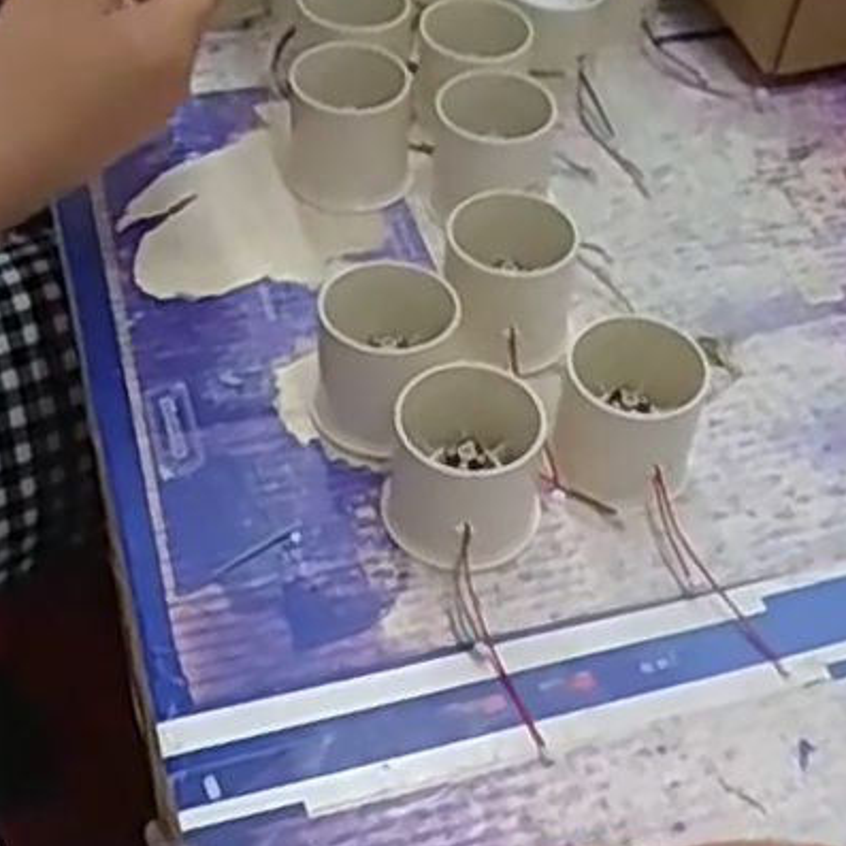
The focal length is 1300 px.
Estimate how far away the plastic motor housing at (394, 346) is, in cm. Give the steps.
Opposite edges: (385, 260), (385, 461)
Real size ≈ 7.4 cm
Size in the image = 461 − 260 = 201 px
Depth = focal length × real size ÷ size in the image = 1300 × 7.4 ÷ 201 = 47.9 cm
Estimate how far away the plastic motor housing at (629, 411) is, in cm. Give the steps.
Opposite edges: (629, 314), (629, 505)
Real size ≈ 6.9 cm
Size in the image = 505 − 314 = 191 px
Depth = focal length × real size ÷ size in the image = 1300 × 6.9 ÷ 191 = 47.0 cm
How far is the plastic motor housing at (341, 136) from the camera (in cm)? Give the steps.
Opposite edges: (348, 40), (348, 212)
Real size ≈ 7.5 cm
Size in the image = 212 − 40 = 172 px
Depth = focal length × real size ÷ size in the image = 1300 × 7.5 ÷ 172 = 56.7 cm
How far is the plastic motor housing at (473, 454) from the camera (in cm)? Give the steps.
Opposite edges: (473, 362), (474, 571)
Real size ≈ 7.2 cm
Size in the image = √((474 − 473)² + (571 − 362)²) = 209 px
Depth = focal length × real size ÷ size in the image = 1300 × 7.2 ÷ 209 = 44.8 cm
